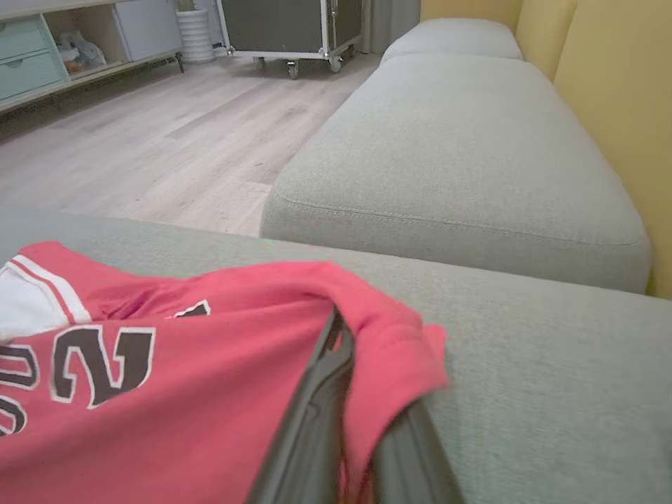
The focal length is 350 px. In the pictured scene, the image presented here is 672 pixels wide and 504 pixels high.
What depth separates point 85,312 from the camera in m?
0.246

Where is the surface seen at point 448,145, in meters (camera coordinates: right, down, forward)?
(0.180, -0.171, 0.558)

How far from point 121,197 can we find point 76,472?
4.155 ft

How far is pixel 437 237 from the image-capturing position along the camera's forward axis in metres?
0.452

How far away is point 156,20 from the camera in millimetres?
2375

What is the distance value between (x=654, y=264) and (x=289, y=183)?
1.719 feet

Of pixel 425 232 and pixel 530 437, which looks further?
pixel 425 232

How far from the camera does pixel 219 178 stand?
130.9cm

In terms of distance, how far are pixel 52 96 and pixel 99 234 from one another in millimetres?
2633

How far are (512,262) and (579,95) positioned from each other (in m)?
0.728

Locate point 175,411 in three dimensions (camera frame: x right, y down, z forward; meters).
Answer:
(-0.077, 0.076, 0.162)

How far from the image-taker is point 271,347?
178 mm

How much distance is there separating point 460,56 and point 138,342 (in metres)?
1.276

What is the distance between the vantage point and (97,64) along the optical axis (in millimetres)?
2222

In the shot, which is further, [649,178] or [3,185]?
[3,185]

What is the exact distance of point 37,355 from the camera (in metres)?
0.200

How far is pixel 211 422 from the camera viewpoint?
160 mm

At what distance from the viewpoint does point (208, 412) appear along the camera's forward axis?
163 mm

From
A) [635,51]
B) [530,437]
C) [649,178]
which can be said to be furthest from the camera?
[635,51]

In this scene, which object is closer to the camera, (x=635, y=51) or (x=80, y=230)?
(x=80, y=230)

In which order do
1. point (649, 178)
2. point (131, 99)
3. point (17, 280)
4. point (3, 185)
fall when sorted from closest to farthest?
point (17, 280), point (649, 178), point (3, 185), point (131, 99)

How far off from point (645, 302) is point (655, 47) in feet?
1.740

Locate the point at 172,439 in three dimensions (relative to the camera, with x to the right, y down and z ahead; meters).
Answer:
(-0.077, 0.088, 0.157)
